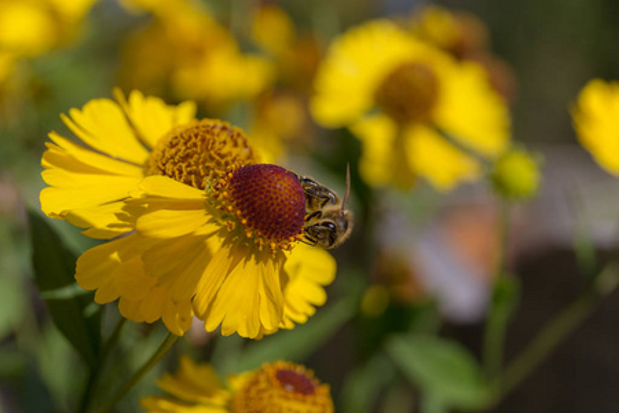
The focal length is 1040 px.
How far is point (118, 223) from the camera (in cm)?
13.7
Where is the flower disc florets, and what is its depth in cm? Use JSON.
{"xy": [200, 152], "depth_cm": 14.9}
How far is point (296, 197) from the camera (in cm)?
14.1
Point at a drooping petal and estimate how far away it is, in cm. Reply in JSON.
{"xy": [83, 159], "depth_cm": 14.6}
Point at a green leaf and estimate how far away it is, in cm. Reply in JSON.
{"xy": [63, 291], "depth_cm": 14.6}
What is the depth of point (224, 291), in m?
0.137
